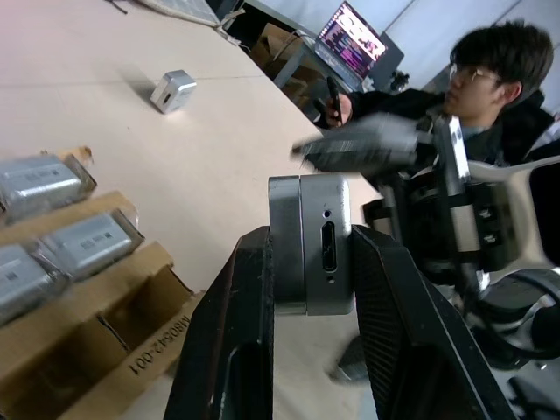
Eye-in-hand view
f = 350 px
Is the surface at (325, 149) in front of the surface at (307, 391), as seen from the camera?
yes
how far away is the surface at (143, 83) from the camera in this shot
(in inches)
Around 15.3 inches.
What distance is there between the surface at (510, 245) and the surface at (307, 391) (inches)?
Straight line: 7.7 inches.
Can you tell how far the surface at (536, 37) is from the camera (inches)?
About 32.5 inches.
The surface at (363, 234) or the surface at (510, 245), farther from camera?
The surface at (510, 245) is more distant.
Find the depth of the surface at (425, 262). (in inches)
I'd say 6.5 inches.
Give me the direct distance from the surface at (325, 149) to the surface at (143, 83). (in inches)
Best guess: 13.7 inches.
